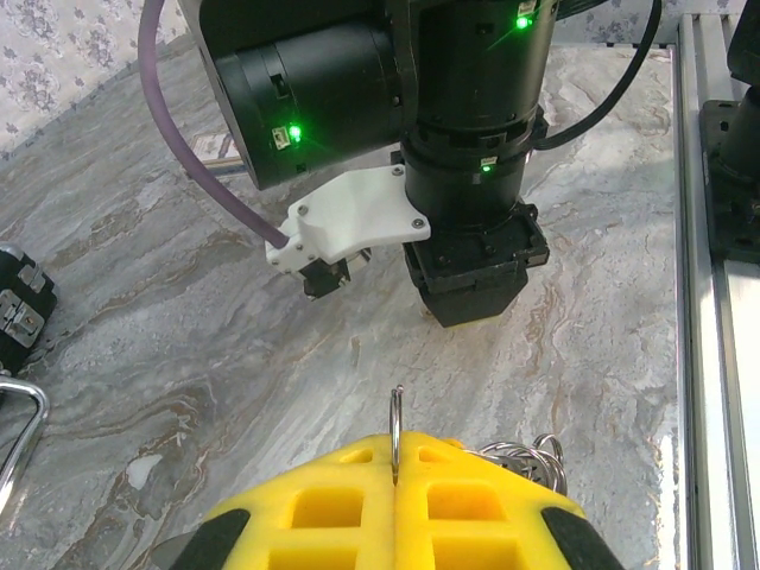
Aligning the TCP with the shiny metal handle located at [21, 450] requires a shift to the left.
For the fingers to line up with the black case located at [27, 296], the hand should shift 0.27 m left.
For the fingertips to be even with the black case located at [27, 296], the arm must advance 0.23 m.
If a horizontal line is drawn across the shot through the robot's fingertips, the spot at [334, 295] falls above it.
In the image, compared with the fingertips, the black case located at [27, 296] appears higher.
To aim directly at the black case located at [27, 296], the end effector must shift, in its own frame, down.
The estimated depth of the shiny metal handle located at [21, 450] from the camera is 0.29 m.
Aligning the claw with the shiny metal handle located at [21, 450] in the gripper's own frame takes 0.23 m left and 0.15 m down.
